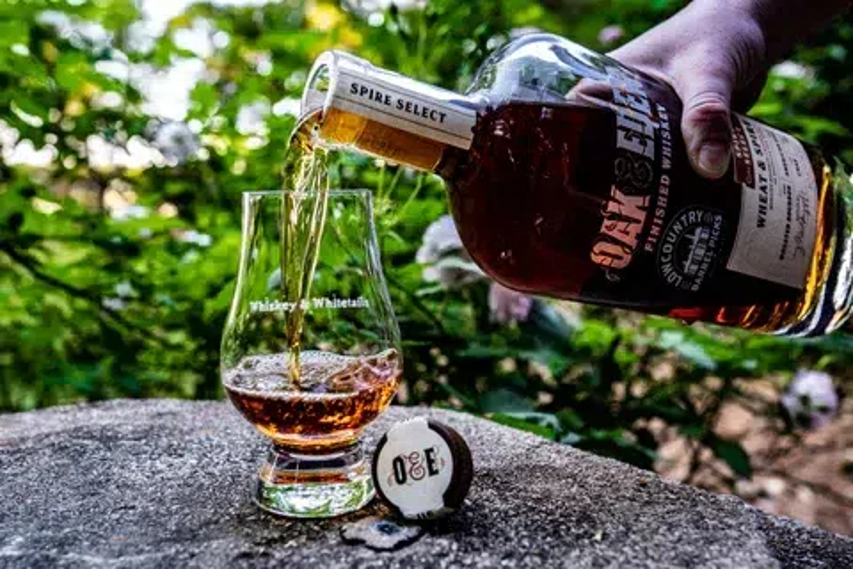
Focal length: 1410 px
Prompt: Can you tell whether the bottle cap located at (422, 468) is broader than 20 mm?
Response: Yes

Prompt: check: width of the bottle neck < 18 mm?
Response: No

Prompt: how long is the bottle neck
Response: 59 mm

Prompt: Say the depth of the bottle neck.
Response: 478 mm

